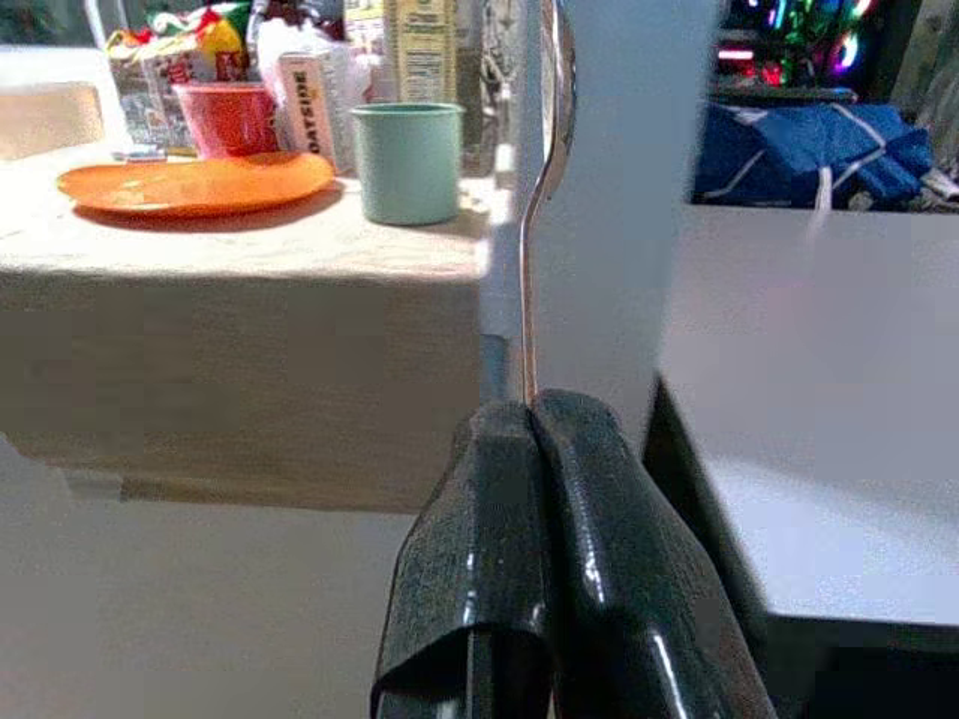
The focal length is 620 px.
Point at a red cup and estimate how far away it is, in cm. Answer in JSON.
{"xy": [230, 119], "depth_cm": 61.2}
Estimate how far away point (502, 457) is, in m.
0.073
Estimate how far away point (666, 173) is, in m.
0.293
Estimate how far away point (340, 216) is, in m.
0.458
